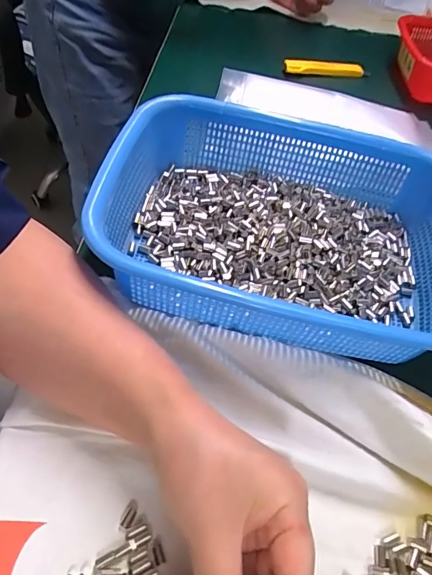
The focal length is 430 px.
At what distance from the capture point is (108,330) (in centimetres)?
26.1

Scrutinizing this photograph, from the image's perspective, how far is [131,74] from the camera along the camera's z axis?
0.772 m

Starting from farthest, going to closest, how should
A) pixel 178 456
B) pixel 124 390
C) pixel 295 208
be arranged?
pixel 295 208 > pixel 124 390 > pixel 178 456

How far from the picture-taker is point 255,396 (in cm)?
29.2

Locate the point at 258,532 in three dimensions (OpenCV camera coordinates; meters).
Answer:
(0.021, 0.122, 0.217)

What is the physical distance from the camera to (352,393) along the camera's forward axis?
0.281 metres

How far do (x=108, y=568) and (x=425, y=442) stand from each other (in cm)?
20.0

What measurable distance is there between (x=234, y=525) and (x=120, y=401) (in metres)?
0.091

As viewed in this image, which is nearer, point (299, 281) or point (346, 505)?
point (346, 505)

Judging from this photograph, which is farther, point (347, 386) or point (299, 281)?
point (299, 281)

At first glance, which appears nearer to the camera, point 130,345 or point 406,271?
point 130,345

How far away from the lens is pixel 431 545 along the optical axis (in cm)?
26.5

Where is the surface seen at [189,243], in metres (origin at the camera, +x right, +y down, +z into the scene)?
(-0.022, -0.037, 0.363)

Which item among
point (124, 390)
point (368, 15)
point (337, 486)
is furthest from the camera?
point (368, 15)

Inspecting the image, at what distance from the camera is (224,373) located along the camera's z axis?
0.979 ft

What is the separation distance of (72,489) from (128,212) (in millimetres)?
213

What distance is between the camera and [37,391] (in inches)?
10.79

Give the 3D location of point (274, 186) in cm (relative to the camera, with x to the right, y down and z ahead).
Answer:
(5.5, -9.5, 40.5)

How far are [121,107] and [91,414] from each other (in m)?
0.685

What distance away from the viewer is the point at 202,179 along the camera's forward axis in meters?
0.421

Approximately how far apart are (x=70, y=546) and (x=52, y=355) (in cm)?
10.8

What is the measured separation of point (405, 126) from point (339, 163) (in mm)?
200

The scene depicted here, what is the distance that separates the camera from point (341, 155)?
399 mm
